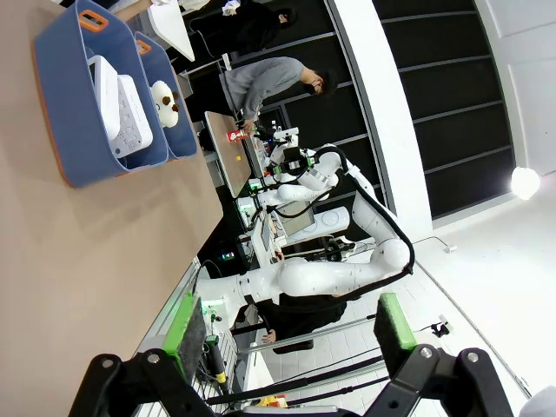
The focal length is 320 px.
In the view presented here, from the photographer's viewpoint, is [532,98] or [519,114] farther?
[519,114]

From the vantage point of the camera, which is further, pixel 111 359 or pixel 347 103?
pixel 347 103

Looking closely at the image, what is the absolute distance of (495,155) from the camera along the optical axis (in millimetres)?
4177

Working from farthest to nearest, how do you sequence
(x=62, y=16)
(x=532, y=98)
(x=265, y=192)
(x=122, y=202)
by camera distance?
(x=532, y=98) > (x=265, y=192) > (x=122, y=202) > (x=62, y=16)

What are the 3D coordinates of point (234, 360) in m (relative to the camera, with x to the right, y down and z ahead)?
(-0.163, 0.557, 1.092)

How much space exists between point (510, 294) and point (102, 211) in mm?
3418

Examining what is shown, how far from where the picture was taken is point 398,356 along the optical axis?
0.102 metres

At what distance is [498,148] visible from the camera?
413.9cm

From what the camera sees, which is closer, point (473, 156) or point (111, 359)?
point (111, 359)

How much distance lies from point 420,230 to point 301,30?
3539 millimetres

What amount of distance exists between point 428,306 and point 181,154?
3.145 m

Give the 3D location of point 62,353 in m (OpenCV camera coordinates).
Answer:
(-0.239, 0.156, 0.268)

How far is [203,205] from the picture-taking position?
0.943 m

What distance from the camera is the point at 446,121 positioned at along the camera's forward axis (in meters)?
4.129

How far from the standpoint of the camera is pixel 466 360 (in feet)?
0.281

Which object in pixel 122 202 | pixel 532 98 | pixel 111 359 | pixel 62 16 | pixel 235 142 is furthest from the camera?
pixel 532 98

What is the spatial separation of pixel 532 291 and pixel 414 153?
2.634 metres

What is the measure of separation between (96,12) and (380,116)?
14.317ft

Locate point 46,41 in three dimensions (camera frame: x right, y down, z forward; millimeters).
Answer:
(-320, -239, 303)

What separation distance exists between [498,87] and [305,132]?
327.0 cm

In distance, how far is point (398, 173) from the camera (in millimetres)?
4412

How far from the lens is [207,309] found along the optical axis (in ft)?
3.179

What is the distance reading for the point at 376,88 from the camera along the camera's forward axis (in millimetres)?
4104
